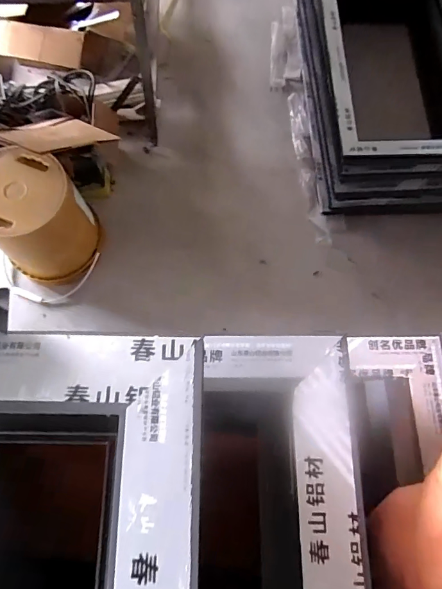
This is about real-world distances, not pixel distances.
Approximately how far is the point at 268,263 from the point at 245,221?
17.7 centimetres

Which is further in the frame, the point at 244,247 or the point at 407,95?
the point at 407,95

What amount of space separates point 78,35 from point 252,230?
36.73 inches

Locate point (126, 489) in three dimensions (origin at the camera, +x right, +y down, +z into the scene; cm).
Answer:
(-5.5, 11.3, 23.3)

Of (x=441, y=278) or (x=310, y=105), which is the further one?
(x=310, y=105)

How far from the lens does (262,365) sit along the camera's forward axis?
0.34 meters

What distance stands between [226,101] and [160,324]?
95.9 cm

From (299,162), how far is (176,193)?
0.47 meters

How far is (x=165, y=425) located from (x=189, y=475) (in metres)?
0.03

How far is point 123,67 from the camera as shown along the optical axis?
5.209 feet

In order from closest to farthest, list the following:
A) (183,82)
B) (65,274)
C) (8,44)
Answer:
(65,274) < (8,44) < (183,82)

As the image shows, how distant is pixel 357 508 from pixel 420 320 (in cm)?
114.1

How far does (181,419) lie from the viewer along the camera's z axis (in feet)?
0.81

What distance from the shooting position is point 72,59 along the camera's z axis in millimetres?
1475

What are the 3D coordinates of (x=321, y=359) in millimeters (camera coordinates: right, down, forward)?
(83, 54, 338)

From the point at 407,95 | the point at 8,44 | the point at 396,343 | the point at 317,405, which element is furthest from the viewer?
the point at 407,95

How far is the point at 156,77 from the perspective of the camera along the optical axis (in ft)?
5.09

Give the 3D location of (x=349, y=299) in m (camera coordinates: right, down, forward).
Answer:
(0.423, 0.014, 1.349)

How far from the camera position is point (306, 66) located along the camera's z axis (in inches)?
58.50

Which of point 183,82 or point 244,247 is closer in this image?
point 244,247

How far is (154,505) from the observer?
0.23 metres

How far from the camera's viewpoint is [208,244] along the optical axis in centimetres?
138.3

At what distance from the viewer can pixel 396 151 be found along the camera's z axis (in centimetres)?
106.4
